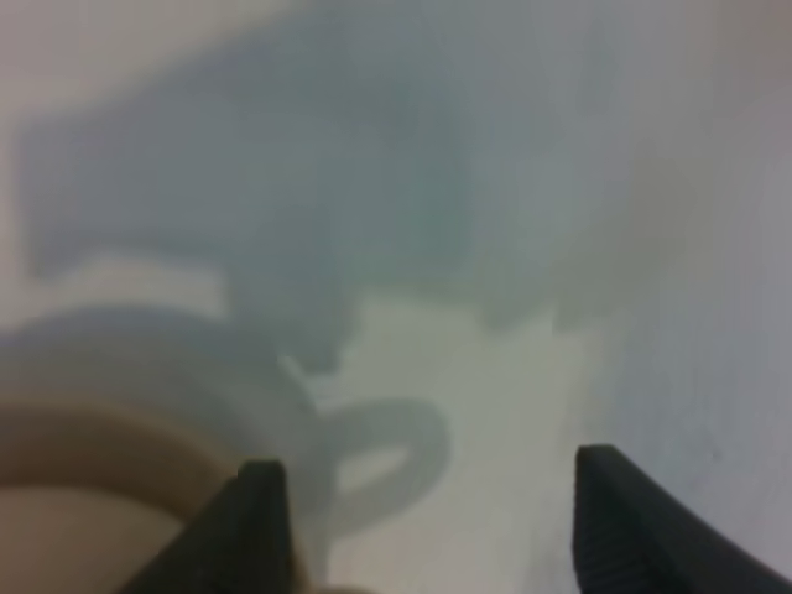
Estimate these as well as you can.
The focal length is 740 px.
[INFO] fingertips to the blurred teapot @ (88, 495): 79 millimeters
